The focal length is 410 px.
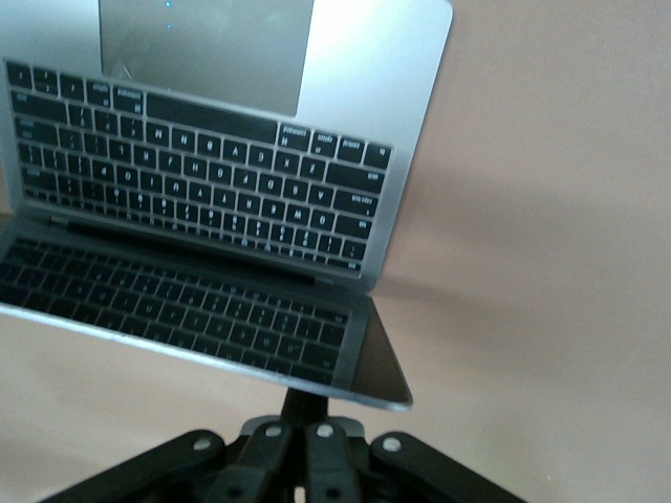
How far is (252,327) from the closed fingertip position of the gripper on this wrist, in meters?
0.110

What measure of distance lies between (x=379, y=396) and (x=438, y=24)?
22.2 centimetres

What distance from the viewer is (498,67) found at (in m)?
0.261

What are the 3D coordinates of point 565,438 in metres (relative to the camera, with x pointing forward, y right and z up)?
(0.388, 0.220, -0.179)

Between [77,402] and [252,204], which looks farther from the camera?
[77,402]

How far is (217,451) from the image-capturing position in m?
0.109

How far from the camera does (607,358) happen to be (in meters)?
0.347

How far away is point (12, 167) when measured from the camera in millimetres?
310

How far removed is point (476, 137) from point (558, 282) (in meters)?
0.136

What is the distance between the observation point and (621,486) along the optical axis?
410 mm

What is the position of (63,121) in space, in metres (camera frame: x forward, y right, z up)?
(0.291, -0.199, 0.096)

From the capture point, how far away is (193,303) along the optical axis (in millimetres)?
273

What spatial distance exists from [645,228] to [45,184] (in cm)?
45.6

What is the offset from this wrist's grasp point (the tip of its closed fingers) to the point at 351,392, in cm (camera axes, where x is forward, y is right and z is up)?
(5.5, 1.8, -1.5)

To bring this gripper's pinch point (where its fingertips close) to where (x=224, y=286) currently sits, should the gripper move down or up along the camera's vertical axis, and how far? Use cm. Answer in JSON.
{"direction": "up", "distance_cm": 3.5}

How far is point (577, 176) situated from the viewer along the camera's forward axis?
0.285 m

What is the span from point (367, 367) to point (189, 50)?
0.233 m

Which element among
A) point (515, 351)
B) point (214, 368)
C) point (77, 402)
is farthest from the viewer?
point (77, 402)

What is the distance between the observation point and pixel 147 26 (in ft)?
0.858

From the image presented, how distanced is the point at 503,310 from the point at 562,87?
0.172 meters

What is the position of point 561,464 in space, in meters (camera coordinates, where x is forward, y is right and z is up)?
(0.403, 0.224, -0.213)

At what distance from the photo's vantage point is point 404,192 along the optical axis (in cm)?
30.0

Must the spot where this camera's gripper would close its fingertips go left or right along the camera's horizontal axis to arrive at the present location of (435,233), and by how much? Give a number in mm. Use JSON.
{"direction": "right", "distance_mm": 86}

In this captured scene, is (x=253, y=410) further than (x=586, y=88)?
Yes

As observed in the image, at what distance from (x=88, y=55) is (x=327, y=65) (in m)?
0.164

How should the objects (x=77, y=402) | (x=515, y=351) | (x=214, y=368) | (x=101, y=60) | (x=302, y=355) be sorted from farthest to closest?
(x=77, y=402) > (x=214, y=368) > (x=515, y=351) > (x=101, y=60) > (x=302, y=355)

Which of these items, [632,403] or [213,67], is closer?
[213,67]
